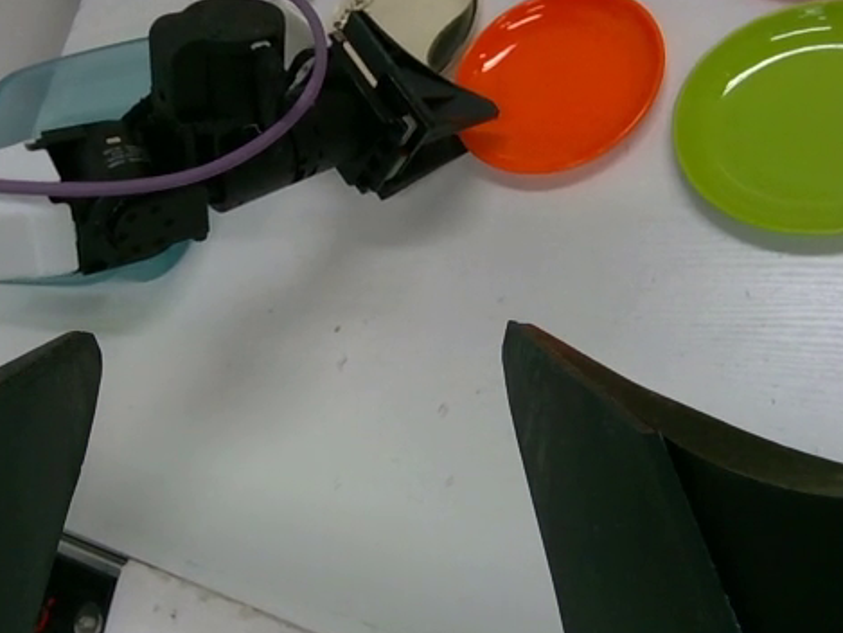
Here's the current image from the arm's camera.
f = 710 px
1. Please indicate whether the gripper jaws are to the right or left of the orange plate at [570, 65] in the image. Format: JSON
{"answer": "left"}
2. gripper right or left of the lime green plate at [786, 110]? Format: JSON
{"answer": "left"}
